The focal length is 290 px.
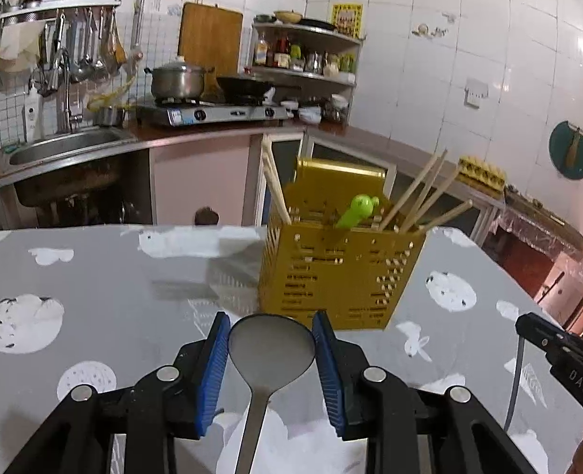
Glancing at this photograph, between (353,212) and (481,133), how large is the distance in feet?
5.70

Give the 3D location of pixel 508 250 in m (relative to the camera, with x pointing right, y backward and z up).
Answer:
(1.218, -1.301, -0.060)

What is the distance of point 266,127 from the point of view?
133.7cm

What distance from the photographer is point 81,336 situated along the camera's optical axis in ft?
0.75

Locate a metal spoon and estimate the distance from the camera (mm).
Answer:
(270,349), 111 mm

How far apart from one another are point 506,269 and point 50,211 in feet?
7.89

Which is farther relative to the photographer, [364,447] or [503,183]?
[503,183]

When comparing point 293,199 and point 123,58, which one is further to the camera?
point 123,58

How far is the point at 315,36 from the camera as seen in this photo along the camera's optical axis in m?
1.63

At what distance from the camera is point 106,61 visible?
97.5cm

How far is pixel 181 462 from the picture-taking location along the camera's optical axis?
0.16 m

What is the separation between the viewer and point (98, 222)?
1.25m

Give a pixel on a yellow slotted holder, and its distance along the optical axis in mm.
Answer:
(341, 274), 277 mm

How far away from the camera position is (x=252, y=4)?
1469mm

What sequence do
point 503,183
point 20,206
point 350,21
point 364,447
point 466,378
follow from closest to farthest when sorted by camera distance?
point 364,447 → point 466,378 → point 20,206 → point 503,183 → point 350,21

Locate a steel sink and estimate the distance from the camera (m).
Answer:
(67, 146), 0.793 m

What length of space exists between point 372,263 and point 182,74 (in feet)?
3.85

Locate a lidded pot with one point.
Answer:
(176, 80)

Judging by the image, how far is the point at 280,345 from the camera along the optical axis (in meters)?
0.11

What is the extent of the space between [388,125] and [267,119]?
2.937 feet

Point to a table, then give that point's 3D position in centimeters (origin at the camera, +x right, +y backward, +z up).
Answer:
(91, 288), at (-24.1, -28.8, -6.0)

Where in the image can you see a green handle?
(357, 212)

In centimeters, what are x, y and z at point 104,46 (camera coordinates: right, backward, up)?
(-84.7, -93.9, 91.1)
